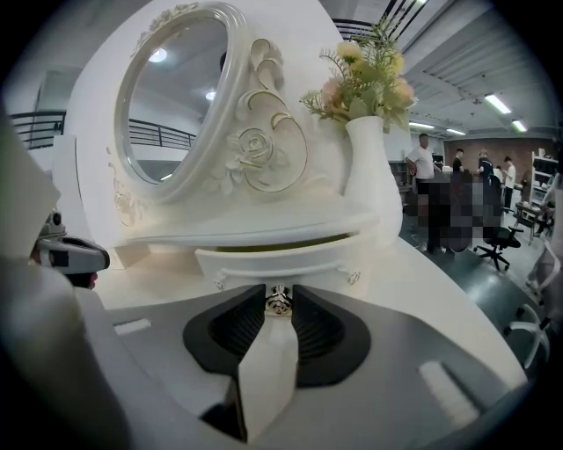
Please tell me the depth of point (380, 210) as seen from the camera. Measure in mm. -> About 162 mm
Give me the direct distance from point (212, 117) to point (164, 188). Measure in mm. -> About 194 mm
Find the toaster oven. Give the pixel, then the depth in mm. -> Toaster oven not visible
